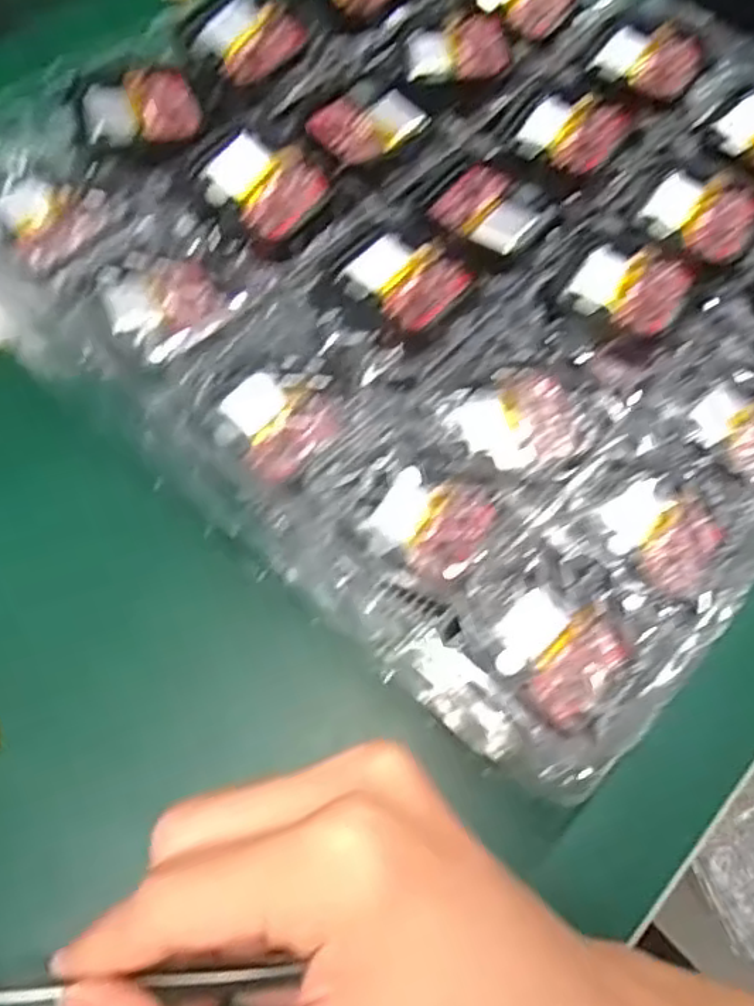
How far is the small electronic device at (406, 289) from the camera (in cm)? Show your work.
Opposite edges: (362, 248), (453, 312)
Actual size ~ 3.5 cm
Size in pixels = sqrt((453 - 362)**2 + (312 - 248)**2) = 111 px
Focal length ~ 810 px
Depth = focal length * actual size / size in pixels = 810 * 3.5 / 111 = 25.5 cm
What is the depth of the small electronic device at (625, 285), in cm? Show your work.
Opposite edges: (577, 263), (682, 312)
Actual size ~ 3.8 cm
Size in pixels = sqrt((682 - 577)**2 + (312 - 263)**2) = 116 px
Depth = focal length * actual size / size in pixels = 810 * 3.8 / 116 = 26.5 cm
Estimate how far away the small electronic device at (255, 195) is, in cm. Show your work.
Opposite edges: (219, 145), (309, 224)
Actual size ~ 3.9 cm
Size in pixels = sqrt((309 - 219)**2 + (224 - 145)**2) = 120 px
Depth = focal length * actual size / size in pixels = 810 * 3.9 / 120 = 26.3 cm
